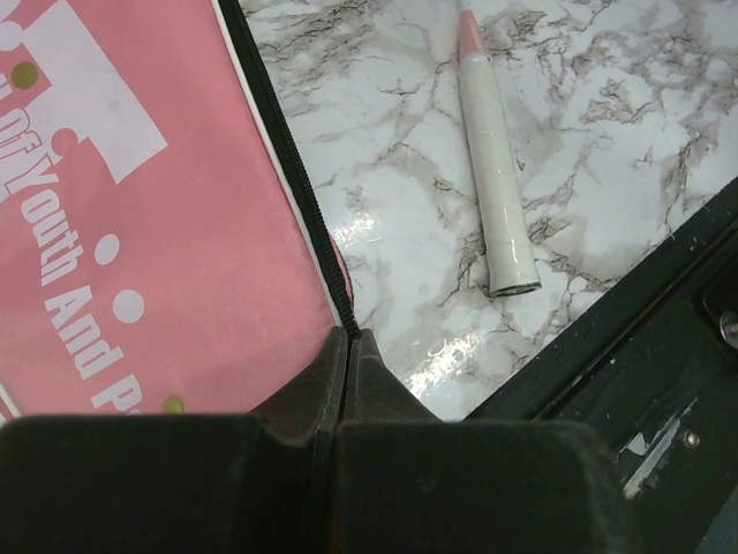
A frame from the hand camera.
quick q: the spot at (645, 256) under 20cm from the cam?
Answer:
no
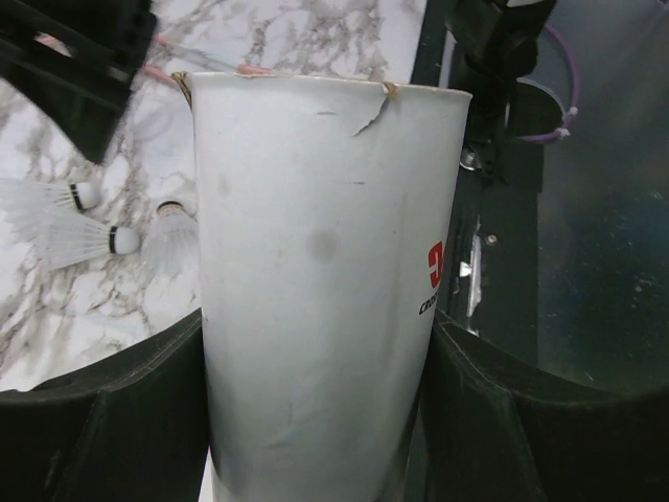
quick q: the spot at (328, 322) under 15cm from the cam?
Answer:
yes
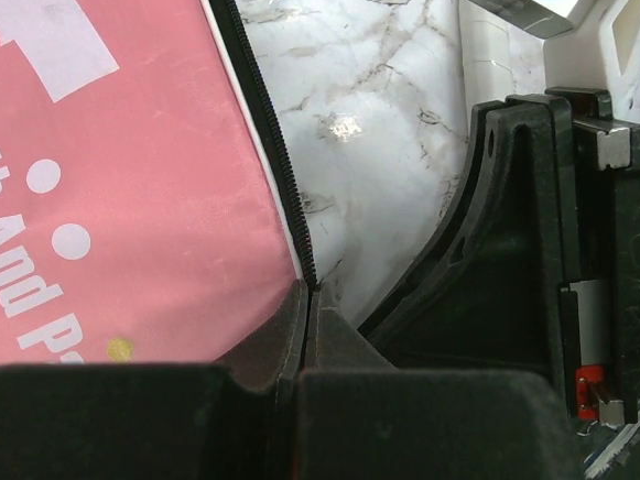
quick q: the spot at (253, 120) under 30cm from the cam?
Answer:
yes
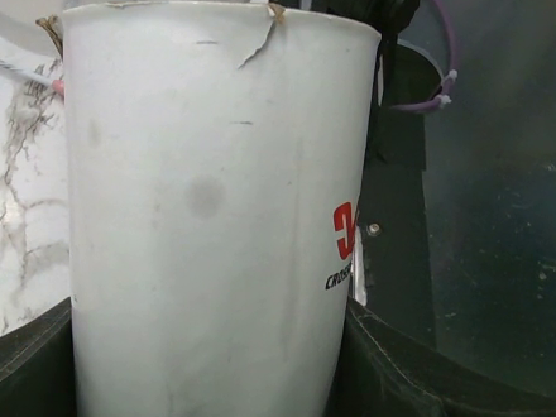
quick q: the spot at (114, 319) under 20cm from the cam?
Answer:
yes
